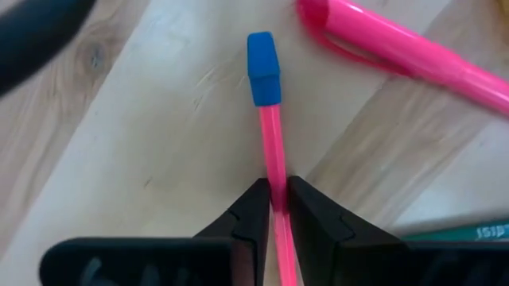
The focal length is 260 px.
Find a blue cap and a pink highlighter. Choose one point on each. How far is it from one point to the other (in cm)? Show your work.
Blue cap: pixel (264, 67), depth ≈ 8.3 cm
Pink highlighter: pixel (398, 48), depth ≈ 8.0 cm
Difference in the image plane ≈ 4.2 cm
Depth difference = 8.3 - 8.0 = 0.3 cm
Straight-line distance = √(difference in the image plane² + depth difference²) = √(4.2² + 0.3²) = 4.2 cm
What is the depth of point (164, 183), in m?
0.100
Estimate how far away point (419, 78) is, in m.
0.088
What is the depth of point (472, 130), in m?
0.094
